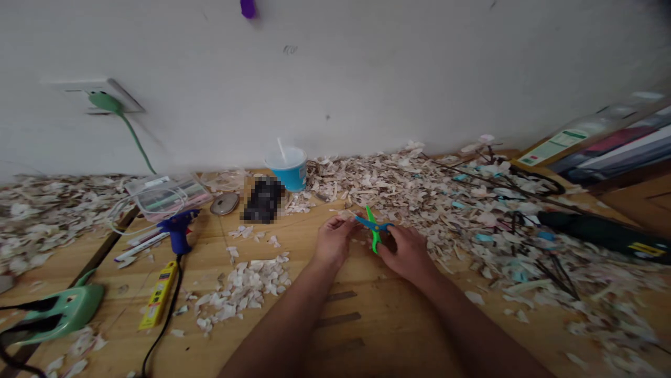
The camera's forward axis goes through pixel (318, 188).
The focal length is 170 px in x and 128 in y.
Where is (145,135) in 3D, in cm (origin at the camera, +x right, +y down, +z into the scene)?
(-41.3, -16.8, 39.7)

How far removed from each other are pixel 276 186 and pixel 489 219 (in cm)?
49.6

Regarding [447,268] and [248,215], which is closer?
[447,268]

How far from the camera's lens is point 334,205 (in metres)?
0.436

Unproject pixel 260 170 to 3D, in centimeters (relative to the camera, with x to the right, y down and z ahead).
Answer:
(-18.9, -7.8, 54.4)

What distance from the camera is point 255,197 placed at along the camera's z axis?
0.452 meters

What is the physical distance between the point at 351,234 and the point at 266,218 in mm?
231

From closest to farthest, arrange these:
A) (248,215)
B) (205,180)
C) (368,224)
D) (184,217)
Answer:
(368,224), (184,217), (248,215), (205,180)

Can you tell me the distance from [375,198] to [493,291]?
299 millimetres

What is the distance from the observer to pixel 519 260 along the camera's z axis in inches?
12.29

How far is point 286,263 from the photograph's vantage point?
347mm

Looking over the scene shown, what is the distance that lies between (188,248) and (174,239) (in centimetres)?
4.4

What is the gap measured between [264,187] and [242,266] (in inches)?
9.74

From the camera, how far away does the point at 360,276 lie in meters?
0.321

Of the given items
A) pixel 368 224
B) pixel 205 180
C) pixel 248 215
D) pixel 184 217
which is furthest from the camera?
pixel 205 180

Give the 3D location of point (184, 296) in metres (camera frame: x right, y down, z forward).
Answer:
(-0.252, 0.268, 0.314)

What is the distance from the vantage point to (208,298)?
30.9 cm

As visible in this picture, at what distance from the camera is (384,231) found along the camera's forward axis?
344mm

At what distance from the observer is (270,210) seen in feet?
1.505

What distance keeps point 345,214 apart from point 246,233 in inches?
9.62

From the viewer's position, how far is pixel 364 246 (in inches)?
14.21

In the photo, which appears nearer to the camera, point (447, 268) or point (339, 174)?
point (447, 268)

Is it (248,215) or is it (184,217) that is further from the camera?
(248,215)
